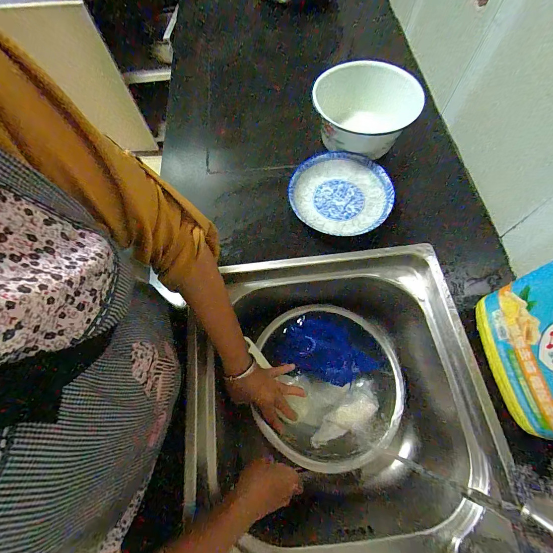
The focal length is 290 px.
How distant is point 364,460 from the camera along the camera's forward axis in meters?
0.436

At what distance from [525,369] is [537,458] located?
0.110 metres

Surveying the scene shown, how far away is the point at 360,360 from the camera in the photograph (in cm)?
51.2

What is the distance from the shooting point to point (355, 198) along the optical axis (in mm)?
503

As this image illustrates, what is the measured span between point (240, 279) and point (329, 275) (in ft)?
0.485

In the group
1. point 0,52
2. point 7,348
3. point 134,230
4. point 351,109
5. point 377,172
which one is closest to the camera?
point 7,348

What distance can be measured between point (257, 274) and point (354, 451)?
316 millimetres

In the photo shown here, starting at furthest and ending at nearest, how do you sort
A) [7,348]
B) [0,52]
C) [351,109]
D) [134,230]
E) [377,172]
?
[351,109], [377,172], [134,230], [0,52], [7,348]

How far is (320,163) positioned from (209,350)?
1.233 feet

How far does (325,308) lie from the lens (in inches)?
21.35

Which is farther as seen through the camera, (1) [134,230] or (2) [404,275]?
(2) [404,275]

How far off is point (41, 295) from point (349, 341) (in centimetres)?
47.6

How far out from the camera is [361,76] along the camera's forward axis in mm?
542

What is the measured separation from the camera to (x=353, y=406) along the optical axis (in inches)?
18.82

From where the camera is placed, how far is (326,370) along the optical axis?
0.509m

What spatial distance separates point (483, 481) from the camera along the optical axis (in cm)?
34.8

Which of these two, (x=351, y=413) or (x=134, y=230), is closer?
(x=134, y=230)

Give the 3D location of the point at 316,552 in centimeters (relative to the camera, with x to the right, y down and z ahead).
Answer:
(4.7, 32.3, 33.5)

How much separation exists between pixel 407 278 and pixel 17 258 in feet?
1.532

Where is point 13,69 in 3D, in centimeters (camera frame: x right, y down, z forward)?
(-15.5, -12.2, 16.8)

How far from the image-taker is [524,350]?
0.320 m

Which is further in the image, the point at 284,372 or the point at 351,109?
the point at 351,109

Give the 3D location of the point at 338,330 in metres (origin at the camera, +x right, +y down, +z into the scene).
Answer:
(0.116, 0.101, 0.533)
